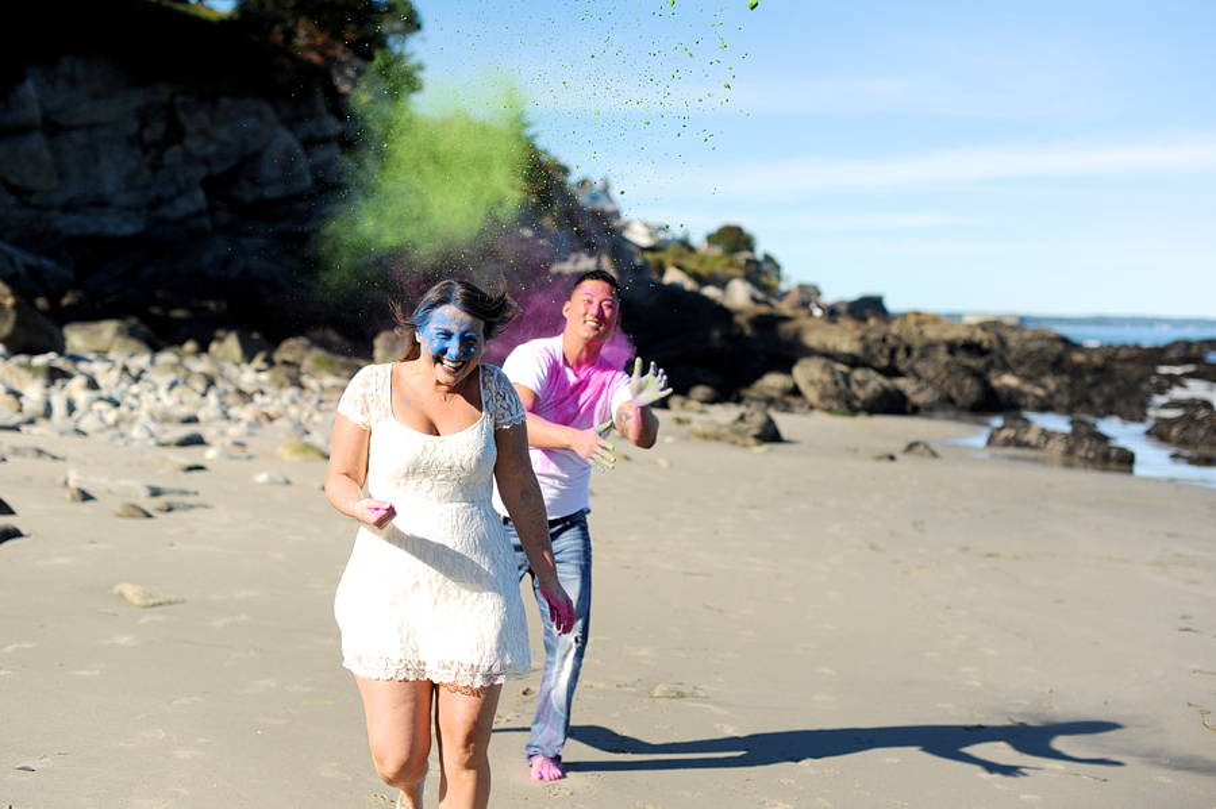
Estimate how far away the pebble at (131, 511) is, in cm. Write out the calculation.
Edge pixels: (113, 513), (150, 513)
Real size ≈ 26.8 cm
Apparent size = 150 − 113 = 37 px
Focal length ≈ 1010 px
Depth = focal length × real size / apparent size = 1010 × 26.8 / 37 = 731.6 cm
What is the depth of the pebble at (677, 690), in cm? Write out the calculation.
Edge pixels: (649, 693), (705, 694)
Real size ≈ 29.5 cm
Apparent size = √((705 − 649)² + (694 − 693)²) = 56 px
Depth = focal length × real size / apparent size = 1010 × 29.5 / 56 = 532.1 cm
